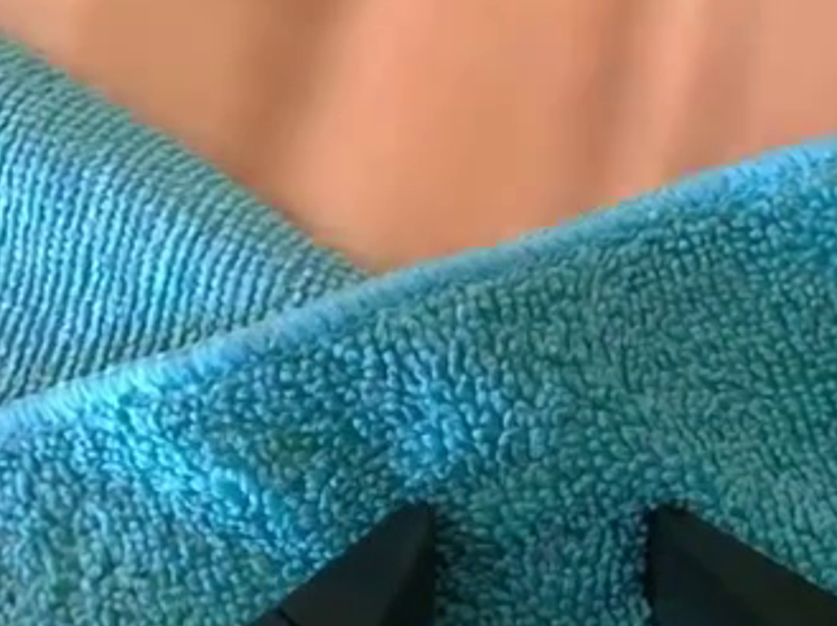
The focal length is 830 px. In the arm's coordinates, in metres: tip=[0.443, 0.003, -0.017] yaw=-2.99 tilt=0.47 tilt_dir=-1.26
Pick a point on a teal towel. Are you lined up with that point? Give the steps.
Teal towel: pixel (538, 492)
Where the gripper would land: (558, 550)
Error right in the image ≈ -0.002 m
Error up in the image ≈ 0.007 m
Image right, in the arm's axes = (cos(yaw), sin(yaw)) = (cos(-2.99), sin(-2.99)) = (-0.989, -0.151)
Image up, in the arm's axes = (-sin(yaw), cos(yaw)) = (0.151, -0.989)
Move = error right × image right + error up × image up = -0.002 × (-0.989, -0.151) + 0.007 × (0.151, -0.989) = (0.003, -0.007) m
New position = tip + move = (0.443, 0.003) + (0.003, -0.007) = (0.446, -0.004) m
Distance to move = √(0.003² + (-0.007)²) = 0.008 m
Lined up (within 0.02 m)? 0.008 < 0.02, so yes
